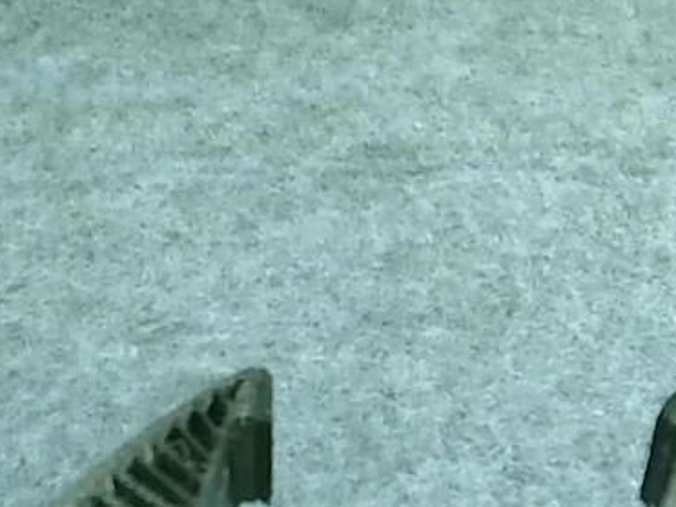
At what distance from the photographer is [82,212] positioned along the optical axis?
20.3 cm

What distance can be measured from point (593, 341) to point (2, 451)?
139 mm

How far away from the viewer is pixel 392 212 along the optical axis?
21.4 centimetres

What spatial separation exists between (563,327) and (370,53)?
93 millimetres

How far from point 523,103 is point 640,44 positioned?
44 millimetres

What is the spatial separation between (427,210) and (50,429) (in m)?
0.105

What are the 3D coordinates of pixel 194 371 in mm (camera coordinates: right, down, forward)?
(-33, 27, 189)

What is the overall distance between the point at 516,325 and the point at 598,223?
39mm

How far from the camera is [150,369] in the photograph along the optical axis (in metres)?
0.188

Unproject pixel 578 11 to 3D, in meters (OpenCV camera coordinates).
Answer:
(0.073, -0.074, 0.252)

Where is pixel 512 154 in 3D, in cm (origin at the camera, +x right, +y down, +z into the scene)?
(4.8, -2.7, 22.7)

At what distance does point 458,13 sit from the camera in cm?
24.7

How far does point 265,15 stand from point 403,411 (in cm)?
12.1

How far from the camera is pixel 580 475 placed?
0.192 metres

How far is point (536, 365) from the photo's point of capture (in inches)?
7.90

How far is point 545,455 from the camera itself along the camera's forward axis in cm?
19.2

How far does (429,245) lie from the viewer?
0.211 metres

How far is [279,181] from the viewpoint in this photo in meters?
0.214
